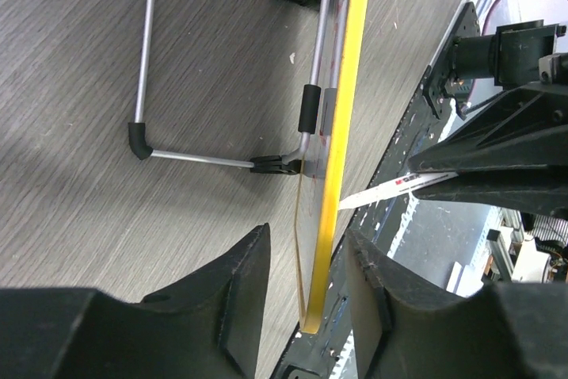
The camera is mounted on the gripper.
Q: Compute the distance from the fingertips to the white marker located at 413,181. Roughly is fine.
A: 3 in
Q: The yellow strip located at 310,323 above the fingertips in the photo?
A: nope
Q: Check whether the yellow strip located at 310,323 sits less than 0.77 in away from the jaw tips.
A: nope
